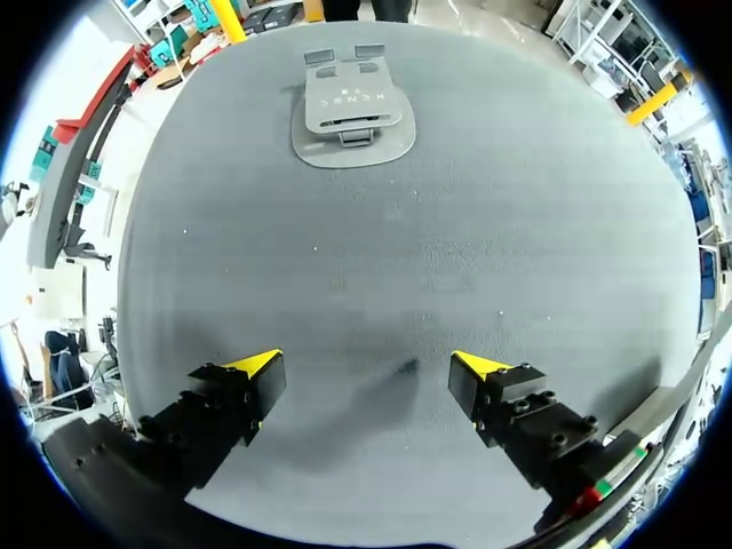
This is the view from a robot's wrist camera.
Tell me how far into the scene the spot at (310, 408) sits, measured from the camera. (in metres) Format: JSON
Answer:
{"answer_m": 0.12}
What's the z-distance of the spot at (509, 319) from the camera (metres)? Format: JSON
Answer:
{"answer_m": 0.13}
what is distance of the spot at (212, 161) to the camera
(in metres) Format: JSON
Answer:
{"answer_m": 0.14}
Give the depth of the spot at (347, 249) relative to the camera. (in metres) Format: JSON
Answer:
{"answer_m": 0.13}
